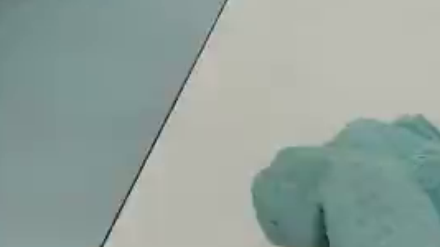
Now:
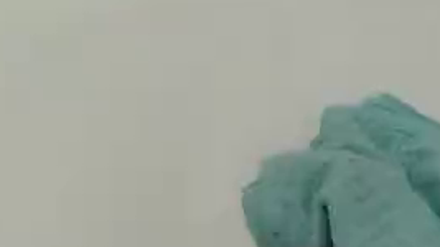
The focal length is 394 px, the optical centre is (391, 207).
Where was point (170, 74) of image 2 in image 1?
out of view
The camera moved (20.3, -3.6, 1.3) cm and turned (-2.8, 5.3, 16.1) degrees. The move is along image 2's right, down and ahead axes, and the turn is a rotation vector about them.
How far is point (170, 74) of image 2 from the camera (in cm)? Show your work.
Match in image 1: out of view, so can't triangulate
Estimated depth: about 28.0 cm
